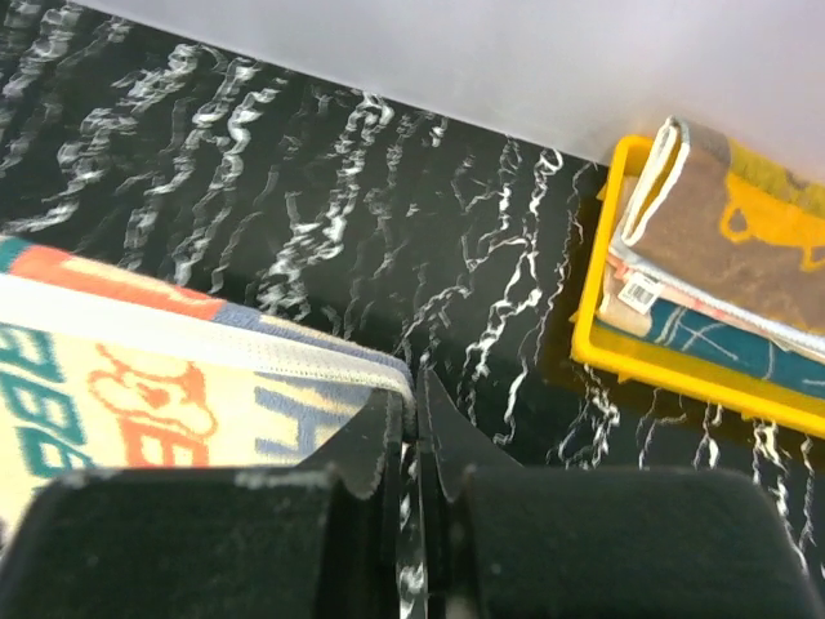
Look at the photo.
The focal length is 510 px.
Operator: Tell me how far it is between the towel located at x=726, y=219 and the small printed label located at x=640, y=293. Report lengths in centimetres.
Robot: about 9.2 cm
Operator: the small printed label located at x=640, y=293 how wide
Report lengths in centimetres.
Robot: about 3.1 cm
